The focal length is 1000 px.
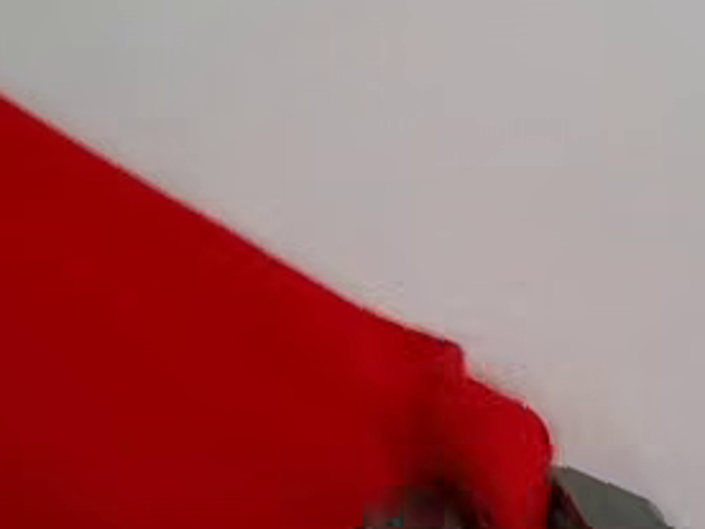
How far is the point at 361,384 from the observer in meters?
0.110

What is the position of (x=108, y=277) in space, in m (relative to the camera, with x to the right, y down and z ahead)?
(-0.030, 0.002, 0.128)

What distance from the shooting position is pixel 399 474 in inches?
4.07

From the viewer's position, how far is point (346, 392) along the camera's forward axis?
0.110 metres

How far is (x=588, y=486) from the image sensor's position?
0.086m

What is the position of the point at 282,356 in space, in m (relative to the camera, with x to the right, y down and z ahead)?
(-0.008, 0.011, 0.115)

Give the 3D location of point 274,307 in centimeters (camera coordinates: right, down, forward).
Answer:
(-0.9, 0.5, 11.9)

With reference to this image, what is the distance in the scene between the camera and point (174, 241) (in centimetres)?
12.9

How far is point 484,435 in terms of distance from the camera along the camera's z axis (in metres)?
0.098

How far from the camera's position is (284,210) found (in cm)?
12.9

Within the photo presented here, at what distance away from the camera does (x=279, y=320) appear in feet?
0.385

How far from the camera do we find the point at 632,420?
0.330 feet
